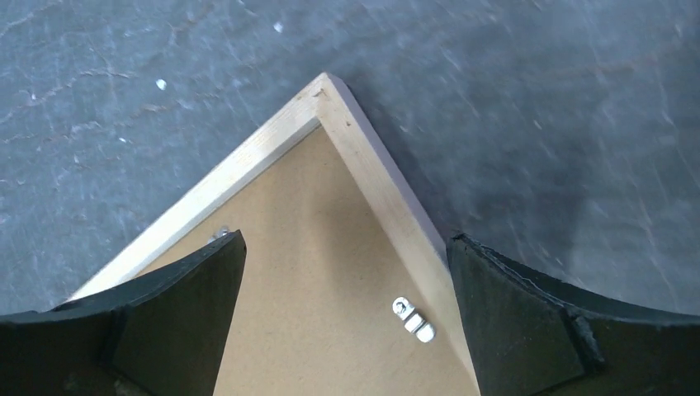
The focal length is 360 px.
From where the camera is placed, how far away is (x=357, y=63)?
18.4cm

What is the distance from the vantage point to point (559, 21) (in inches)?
5.78

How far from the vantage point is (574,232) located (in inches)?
5.80

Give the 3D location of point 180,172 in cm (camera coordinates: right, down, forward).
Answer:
(-11.3, -1.8, 23.9)

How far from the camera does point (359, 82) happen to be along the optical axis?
18.4cm

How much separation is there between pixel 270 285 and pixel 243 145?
0.082 m

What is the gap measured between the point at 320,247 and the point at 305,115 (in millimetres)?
70

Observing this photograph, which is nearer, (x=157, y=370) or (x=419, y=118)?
(x=157, y=370)

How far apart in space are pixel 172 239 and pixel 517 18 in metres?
0.233

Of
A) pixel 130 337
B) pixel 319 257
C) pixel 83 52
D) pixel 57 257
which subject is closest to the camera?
pixel 130 337

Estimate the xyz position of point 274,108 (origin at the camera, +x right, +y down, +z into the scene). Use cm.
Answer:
(-4.3, -5.3, 20.6)

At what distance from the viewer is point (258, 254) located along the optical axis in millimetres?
209

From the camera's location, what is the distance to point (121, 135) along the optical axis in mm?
262

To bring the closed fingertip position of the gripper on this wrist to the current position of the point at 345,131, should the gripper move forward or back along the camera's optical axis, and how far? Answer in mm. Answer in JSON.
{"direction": "forward", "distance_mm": 26}

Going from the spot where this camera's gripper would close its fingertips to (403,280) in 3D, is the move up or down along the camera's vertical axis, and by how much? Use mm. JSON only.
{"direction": "down", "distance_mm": 23}

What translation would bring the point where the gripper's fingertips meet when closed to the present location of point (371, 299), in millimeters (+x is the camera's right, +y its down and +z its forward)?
(14, 34, 32)

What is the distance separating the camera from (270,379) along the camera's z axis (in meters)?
0.209

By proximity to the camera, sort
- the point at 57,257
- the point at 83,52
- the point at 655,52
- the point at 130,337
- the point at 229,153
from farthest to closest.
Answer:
the point at 57,257
the point at 83,52
the point at 229,153
the point at 655,52
the point at 130,337

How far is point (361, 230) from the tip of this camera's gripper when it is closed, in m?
0.033

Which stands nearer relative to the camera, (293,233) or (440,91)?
(440,91)

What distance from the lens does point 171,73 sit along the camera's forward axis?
239 millimetres

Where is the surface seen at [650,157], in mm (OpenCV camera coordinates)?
(116, -16, 136)

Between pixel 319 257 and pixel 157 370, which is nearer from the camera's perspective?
pixel 157 370

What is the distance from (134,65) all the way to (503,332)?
0.283 meters

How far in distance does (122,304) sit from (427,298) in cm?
12.9

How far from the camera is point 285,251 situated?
20.1 cm

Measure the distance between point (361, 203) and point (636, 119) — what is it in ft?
0.390
